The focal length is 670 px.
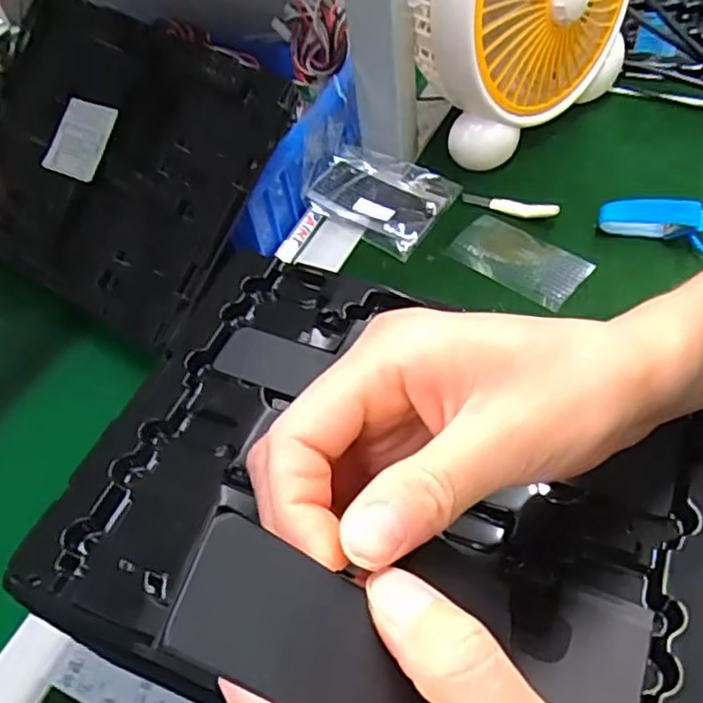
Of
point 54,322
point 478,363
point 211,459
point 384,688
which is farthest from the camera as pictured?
point 54,322

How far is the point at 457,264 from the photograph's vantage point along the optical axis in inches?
21.36

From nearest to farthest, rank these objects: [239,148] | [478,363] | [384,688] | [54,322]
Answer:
[384,688]
[478,363]
[239,148]
[54,322]

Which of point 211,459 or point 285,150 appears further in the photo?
point 285,150

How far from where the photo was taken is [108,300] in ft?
1.683

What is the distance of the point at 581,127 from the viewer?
62.4 centimetres

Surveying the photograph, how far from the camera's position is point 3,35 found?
656 mm

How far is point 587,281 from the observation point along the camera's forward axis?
0.515 metres

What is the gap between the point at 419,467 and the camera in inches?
6.92

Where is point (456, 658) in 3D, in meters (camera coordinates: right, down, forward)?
(0.023, 0.068, 0.146)

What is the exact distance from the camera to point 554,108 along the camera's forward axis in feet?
1.994

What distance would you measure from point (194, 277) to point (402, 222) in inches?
7.20

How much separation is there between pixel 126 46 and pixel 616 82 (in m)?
0.462

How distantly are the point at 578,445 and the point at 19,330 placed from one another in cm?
48.4

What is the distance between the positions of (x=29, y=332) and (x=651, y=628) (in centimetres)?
48.2

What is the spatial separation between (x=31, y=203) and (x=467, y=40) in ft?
1.205

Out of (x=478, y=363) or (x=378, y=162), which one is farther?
(x=378, y=162)

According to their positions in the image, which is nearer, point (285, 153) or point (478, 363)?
point (478, 363)

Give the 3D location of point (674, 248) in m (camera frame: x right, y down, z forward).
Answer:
(0.259, -0.082, 0.524)

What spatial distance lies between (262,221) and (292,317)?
0.180m

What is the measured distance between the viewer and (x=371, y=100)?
573 mm

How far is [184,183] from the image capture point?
508 millimetres

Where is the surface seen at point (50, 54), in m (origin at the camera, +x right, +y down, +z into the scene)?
(-0.246, -0.244, 0.562)
